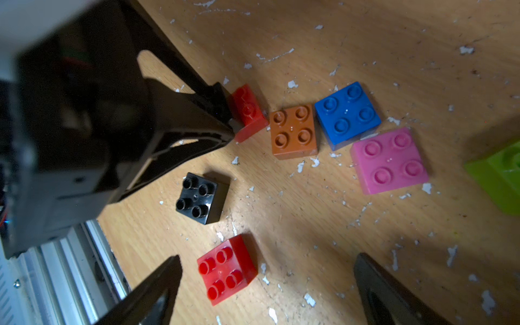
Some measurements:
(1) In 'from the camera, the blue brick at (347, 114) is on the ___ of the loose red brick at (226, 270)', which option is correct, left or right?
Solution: right
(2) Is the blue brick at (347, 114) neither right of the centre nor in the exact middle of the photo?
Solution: no
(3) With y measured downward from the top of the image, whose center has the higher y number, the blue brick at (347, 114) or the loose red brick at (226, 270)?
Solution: the loose red brick
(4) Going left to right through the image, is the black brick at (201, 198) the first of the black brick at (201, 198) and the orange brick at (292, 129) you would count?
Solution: yes
